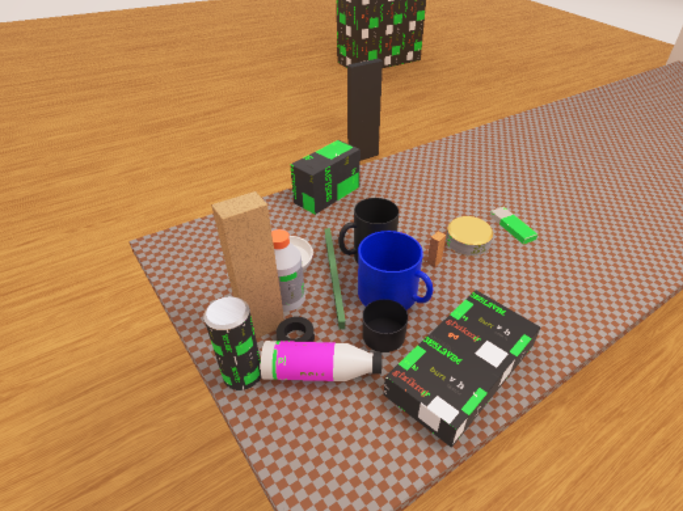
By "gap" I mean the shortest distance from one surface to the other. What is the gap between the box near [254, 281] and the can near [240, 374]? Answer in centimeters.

3

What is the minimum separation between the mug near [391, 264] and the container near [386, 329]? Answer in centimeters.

1

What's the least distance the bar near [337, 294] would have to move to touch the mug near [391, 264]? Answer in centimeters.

3

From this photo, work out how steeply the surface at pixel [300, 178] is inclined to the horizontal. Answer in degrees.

89

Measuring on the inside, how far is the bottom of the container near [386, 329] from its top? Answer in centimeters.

4

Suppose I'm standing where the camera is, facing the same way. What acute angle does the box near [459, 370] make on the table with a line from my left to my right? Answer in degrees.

45

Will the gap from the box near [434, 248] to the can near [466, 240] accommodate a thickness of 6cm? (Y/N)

N

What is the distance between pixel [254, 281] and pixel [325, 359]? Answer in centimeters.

14

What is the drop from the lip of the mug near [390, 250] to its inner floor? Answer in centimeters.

9

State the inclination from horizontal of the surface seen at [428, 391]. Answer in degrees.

0

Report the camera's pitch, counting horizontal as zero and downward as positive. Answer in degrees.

41

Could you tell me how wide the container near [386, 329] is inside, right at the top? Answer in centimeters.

7

